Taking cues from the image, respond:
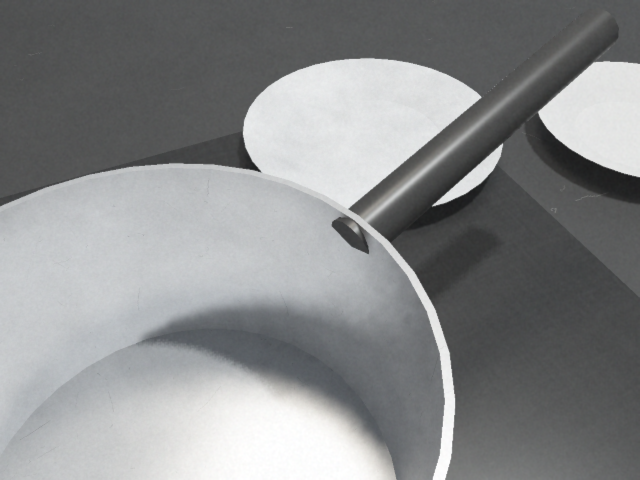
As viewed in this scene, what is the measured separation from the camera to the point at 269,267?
0.965ft

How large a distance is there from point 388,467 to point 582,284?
16.8 cm

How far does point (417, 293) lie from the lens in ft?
0.70

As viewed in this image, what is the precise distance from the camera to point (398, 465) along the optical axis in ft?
0.90

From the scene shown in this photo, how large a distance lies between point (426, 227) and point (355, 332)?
138mm

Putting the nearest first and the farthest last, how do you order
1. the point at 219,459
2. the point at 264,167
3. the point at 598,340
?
the point at 219,459, the point at 598,340, the point at 264,167

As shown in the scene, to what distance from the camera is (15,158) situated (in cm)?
45.1

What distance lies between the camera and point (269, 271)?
29.6 cm

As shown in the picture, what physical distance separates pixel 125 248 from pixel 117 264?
11 millimetres

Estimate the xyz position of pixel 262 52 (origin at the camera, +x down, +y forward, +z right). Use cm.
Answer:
(-16.9, 55.6, -5.2)

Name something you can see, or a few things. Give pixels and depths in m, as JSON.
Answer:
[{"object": "plate", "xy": [355, 125], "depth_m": 0.469}]

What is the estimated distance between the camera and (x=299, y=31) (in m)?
0.58

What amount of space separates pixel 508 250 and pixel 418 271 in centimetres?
6.1

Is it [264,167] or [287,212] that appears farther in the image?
[264,167]

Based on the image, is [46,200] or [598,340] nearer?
[46,200]

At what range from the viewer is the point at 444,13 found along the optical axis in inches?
23.93

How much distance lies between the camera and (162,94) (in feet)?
1.67

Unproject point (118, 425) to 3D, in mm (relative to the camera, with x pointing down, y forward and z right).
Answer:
(90, 299, -98)
